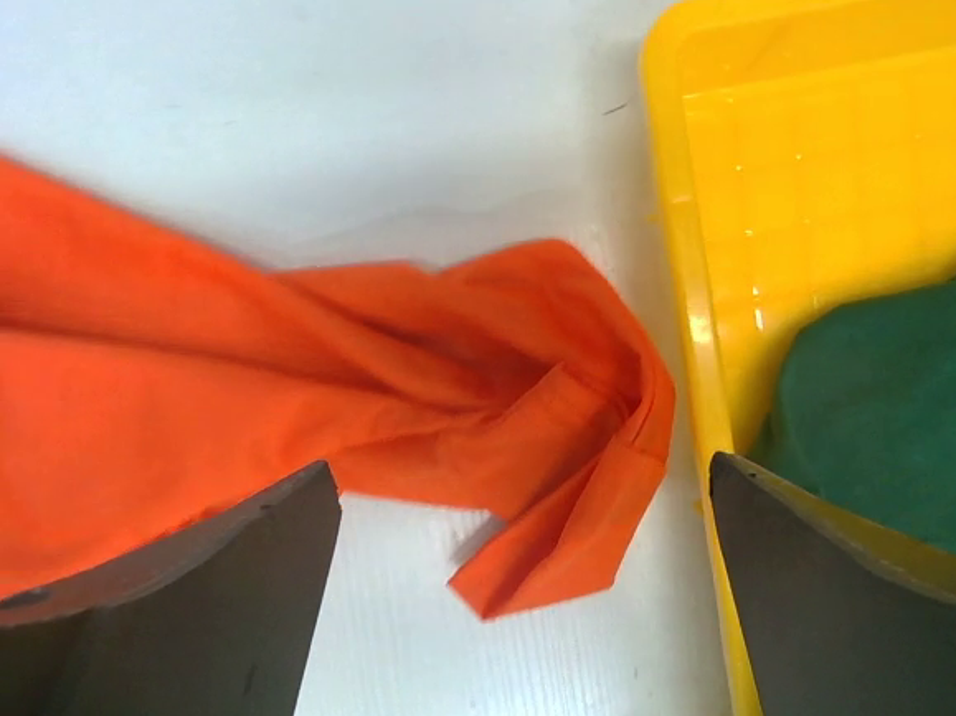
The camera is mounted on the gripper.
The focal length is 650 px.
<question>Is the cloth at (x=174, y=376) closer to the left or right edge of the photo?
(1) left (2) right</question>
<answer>1</answer>
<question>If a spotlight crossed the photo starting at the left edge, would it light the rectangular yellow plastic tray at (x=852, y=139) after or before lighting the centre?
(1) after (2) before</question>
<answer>1</answer>
